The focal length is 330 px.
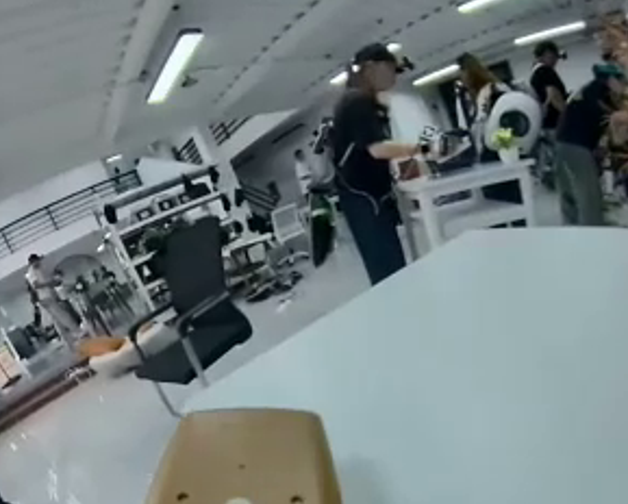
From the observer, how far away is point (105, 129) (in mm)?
3866

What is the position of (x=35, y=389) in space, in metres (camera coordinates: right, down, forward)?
(-3.386, 1.454, 2.872)

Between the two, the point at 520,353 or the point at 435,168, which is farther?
the point at 435,168

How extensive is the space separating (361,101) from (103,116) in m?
3.315

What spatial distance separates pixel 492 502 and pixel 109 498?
1.716 metres

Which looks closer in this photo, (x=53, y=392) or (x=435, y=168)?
(x=435, y=168)

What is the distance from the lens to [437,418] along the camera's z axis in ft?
0.632

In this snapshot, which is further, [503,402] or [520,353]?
[520,353]

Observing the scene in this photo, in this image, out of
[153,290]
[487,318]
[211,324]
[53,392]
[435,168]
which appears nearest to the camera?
[487,318]

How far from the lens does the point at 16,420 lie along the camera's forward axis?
2509 mm

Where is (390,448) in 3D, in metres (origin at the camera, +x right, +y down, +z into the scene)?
(0.051, 0.112, 0.175)

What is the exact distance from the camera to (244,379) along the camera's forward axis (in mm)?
319

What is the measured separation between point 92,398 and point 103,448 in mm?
1213

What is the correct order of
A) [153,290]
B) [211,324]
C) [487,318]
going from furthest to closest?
[153,290]
[211,324]
[487,318]

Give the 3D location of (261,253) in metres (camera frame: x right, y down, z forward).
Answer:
(-0.698, -0.001, 4.597)

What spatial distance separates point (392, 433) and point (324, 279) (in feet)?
11.708

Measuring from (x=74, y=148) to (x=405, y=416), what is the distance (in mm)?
4922

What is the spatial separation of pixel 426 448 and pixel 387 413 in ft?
0.141

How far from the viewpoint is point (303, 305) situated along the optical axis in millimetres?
3087

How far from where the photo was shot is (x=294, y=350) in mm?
352

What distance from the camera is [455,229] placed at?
5.659ft

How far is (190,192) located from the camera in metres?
4.504

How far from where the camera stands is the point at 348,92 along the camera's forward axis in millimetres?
1840
